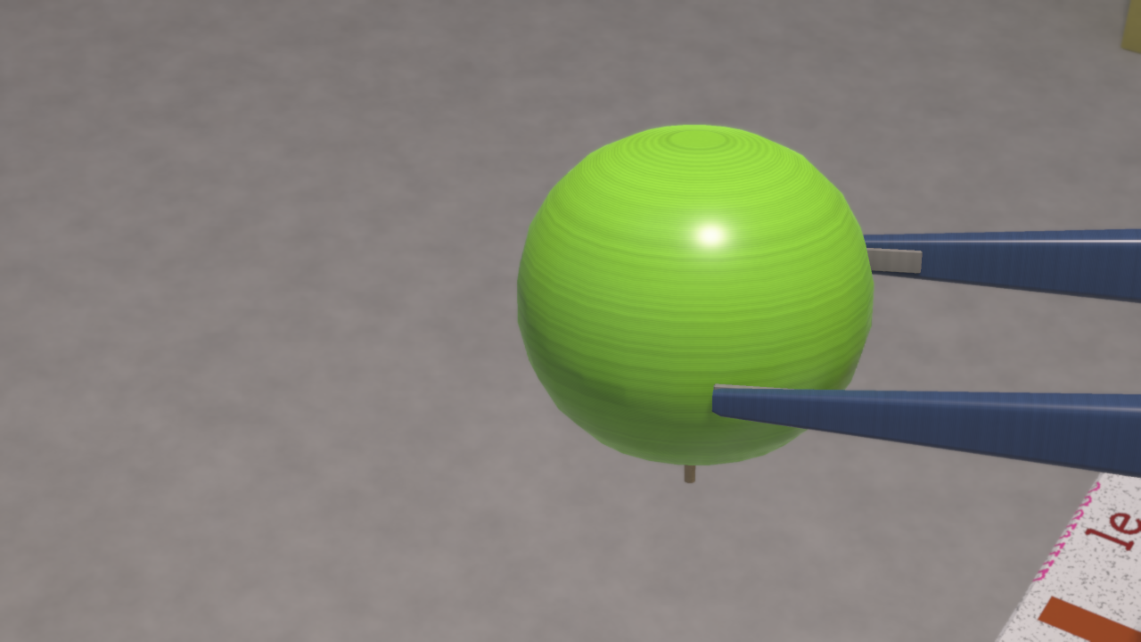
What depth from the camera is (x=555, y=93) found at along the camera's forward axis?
9.207ft

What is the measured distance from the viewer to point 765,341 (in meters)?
0.384

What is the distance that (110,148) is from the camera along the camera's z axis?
264.4cm

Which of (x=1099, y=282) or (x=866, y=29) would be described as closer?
(x=1099, y=282)

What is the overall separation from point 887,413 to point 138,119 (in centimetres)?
244.5

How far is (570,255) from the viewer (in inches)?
15.47

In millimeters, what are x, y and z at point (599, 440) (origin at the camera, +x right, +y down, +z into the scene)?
(6, 25, 414)

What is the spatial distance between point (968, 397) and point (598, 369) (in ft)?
0.239

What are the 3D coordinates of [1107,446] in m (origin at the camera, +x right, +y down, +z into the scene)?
(0.101, 0.023, 0.367)

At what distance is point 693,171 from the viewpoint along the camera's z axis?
39.2 cm

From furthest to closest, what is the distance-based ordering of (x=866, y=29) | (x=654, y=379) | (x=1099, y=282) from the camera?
1. (x=866, y=29)
2. (x=1099, y=282)
3. (x=654, y=379)

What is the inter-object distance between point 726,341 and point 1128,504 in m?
0.535

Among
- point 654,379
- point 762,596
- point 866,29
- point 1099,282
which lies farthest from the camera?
point 866,29

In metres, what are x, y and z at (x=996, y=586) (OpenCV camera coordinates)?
(0.435, 0.271, 2.001)

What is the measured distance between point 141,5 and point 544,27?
615 millimetres

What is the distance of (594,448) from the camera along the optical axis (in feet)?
7.086

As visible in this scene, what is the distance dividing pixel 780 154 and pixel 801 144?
233.2 centimetres

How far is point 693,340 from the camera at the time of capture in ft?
1.254

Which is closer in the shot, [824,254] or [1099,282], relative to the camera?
[824,254]

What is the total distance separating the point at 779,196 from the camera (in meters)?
0.391

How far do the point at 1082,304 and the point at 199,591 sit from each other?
1.140 m

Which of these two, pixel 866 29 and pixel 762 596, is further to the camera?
pixel 866 29

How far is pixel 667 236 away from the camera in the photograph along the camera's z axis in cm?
38.4
